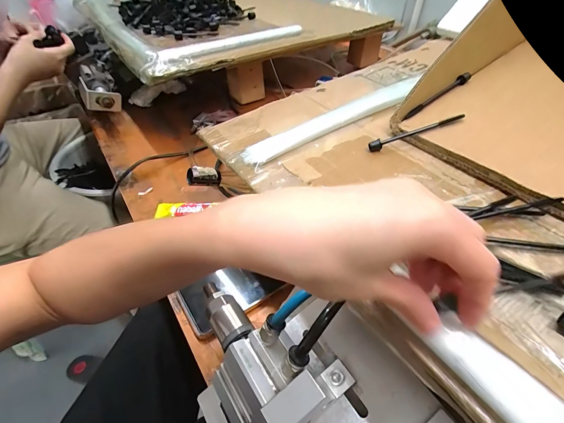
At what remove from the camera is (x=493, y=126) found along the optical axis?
30.0 centimetres

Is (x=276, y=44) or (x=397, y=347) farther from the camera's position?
(x=276, y=44)

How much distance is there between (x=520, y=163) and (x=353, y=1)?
1.05 m

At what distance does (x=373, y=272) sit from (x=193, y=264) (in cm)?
8.6

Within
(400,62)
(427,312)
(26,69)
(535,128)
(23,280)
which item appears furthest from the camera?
(26,69)

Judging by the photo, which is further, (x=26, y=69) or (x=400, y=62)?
(x=26, y=69)

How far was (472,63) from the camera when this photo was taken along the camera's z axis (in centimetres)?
35.6

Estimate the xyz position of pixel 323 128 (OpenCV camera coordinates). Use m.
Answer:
(0.046, -0.093, 0.336)

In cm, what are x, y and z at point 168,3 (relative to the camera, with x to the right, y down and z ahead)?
(-25.7, -46.8, 67.8)

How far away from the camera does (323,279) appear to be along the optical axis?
0.13 meters

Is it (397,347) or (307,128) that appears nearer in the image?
(397,347)

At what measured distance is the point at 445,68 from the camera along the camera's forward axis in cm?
33.4

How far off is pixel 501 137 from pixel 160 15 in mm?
701

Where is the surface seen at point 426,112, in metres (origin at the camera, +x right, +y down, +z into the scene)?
(0.161, -0.111, 0.335)

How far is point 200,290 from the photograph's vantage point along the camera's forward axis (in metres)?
0.34

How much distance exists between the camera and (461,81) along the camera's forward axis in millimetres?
352

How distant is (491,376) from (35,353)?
133.6 centimetres

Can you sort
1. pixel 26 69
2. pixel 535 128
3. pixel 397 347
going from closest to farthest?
pixel 397 347 < pixel 535 128 < pixel 26 69

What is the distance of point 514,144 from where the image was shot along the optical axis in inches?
11.12

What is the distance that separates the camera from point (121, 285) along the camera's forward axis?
19.4 cm

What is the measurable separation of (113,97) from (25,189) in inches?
14.64

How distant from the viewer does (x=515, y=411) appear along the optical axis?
0.14m

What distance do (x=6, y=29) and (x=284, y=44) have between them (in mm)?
571
